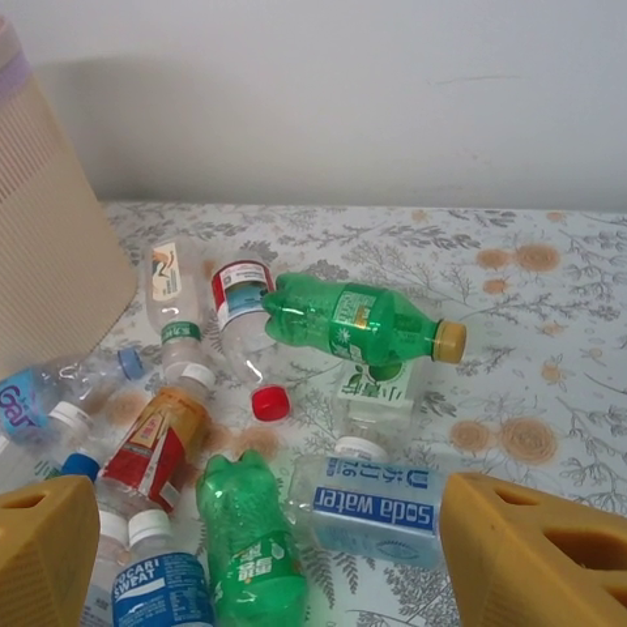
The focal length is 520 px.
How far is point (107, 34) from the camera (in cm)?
64.2
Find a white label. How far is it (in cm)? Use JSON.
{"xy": [165, 255], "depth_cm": 55.2}
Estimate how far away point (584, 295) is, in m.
0.461
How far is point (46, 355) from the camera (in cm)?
53.5
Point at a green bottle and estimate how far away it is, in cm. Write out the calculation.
Pixel: (359, 323)
Endpoints: (264, 298), (463, 348)
Span in the image = sqrt((463 - 264)^2 + (348 - 298)^2) = 205 px
True span: about 16.0 cm
Depth = focal length * true span / span in the image = 520 * 16.0 / 205 = 40.6 cm
